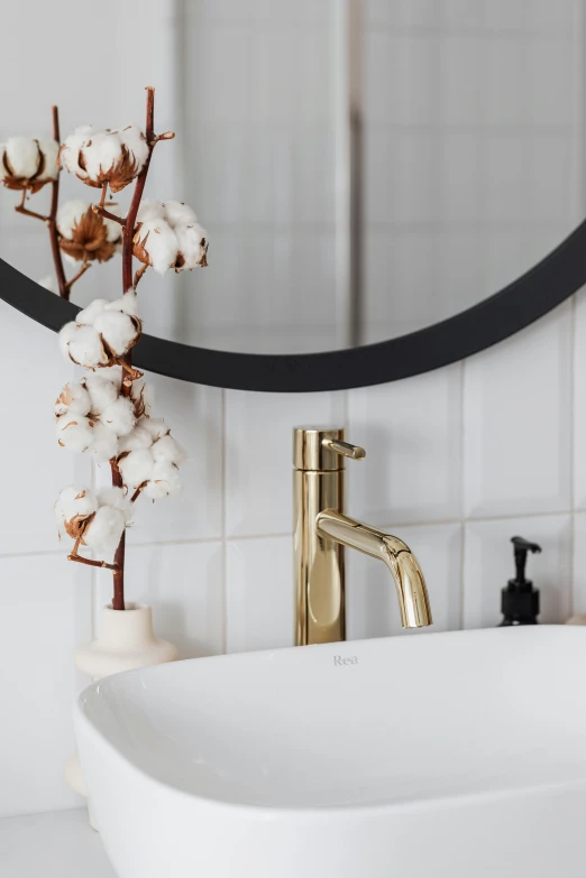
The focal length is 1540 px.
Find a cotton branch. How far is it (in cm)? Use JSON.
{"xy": [127, 284], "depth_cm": 113.7}
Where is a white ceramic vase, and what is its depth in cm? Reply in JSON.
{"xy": [119, 657], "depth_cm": 117.0}
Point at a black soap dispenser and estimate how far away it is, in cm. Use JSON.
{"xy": [520, 590], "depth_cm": 129.4}
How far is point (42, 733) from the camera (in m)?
1.24
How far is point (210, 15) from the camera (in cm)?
123.0
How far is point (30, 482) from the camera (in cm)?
122.5
